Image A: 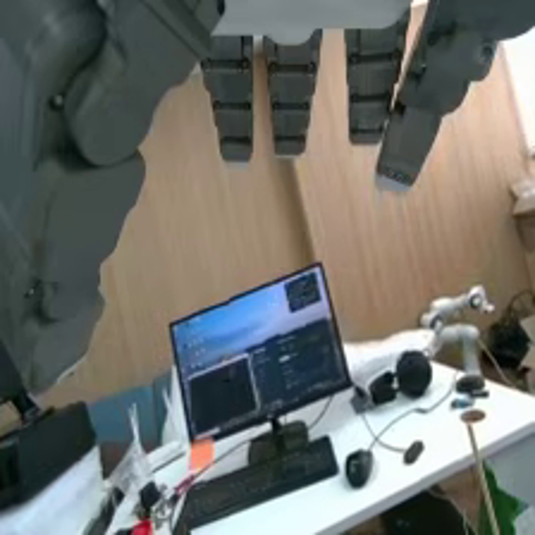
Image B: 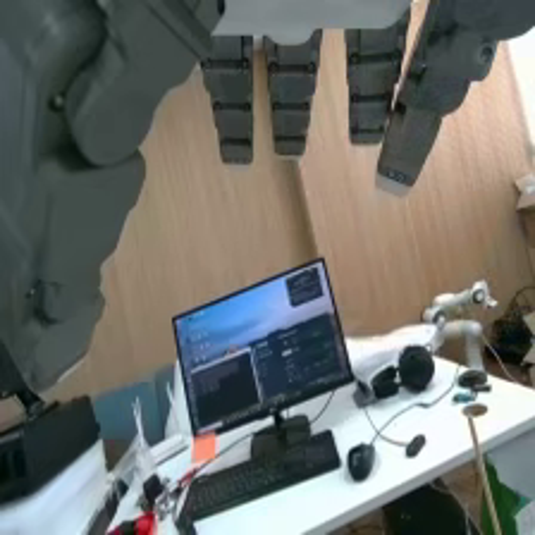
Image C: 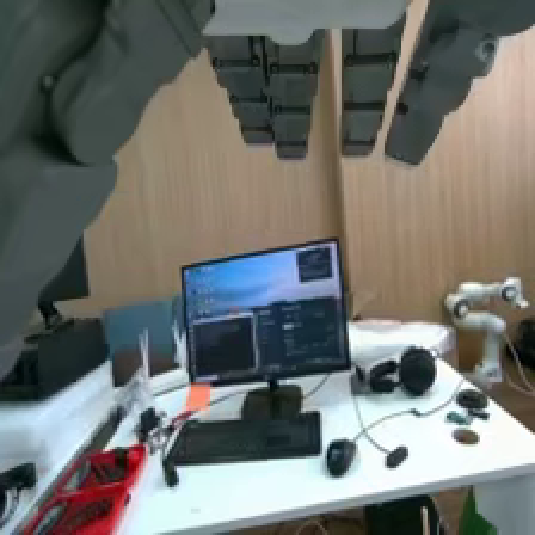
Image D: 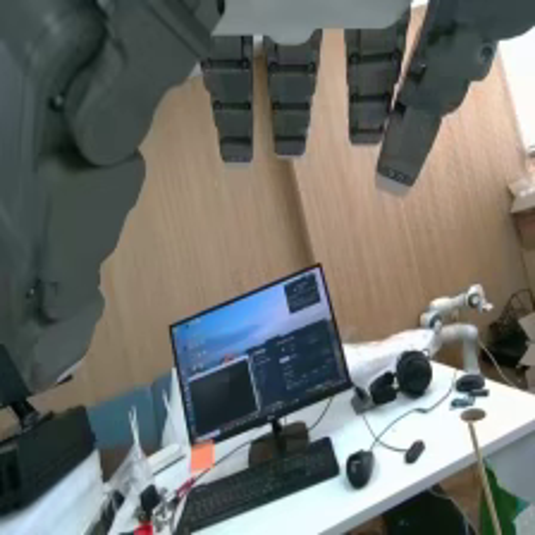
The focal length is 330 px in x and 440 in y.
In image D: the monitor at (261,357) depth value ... 1.074 metres.
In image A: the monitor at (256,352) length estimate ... 0.531 metres.
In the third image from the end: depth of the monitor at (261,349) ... 1.079 metres.
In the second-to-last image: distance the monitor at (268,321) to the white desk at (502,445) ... 0.667 metres.
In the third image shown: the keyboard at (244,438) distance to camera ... 0.942 metres.
